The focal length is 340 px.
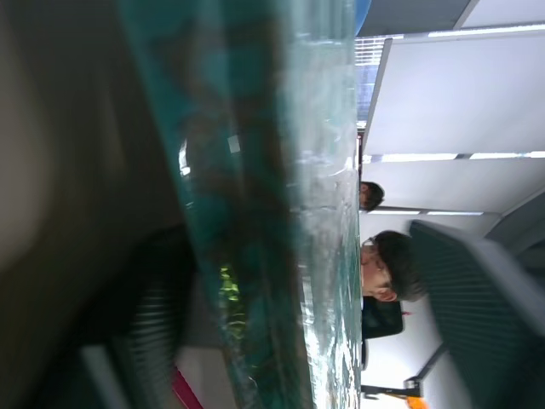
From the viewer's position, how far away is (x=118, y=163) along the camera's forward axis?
7.5cm

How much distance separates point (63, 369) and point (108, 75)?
0.207 feet

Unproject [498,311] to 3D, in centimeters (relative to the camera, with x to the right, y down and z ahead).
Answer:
(4.3, 2.0, 6.4)

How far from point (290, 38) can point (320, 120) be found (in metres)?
0.025

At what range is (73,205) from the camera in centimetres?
6.6

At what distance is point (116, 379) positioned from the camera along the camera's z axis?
0.077 m

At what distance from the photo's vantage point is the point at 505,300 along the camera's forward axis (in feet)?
0.205

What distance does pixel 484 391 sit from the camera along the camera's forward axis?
2.75 inches

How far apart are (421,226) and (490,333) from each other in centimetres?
3.7

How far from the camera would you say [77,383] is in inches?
2.86

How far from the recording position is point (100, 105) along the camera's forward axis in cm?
7.0

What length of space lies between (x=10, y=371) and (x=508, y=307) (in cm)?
9.8

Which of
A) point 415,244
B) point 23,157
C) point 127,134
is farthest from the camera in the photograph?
point 415,244

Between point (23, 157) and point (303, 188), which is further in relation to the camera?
point (303, 188)

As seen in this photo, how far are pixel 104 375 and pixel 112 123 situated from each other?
2.23 inches

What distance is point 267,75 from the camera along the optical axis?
0.234 feet

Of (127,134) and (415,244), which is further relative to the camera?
(415,244)

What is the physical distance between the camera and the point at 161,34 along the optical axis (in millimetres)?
70

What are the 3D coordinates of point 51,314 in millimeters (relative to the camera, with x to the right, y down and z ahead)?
(-45, 22, 67)

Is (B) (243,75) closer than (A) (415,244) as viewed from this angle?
Yes

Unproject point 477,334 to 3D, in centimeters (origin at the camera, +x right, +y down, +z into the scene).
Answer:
(4.3, 2.7, 7.1)

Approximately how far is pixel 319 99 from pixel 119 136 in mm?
51

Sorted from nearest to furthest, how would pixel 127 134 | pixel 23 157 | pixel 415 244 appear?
pixel 23 157, pixel 127 134, pixel 415 244
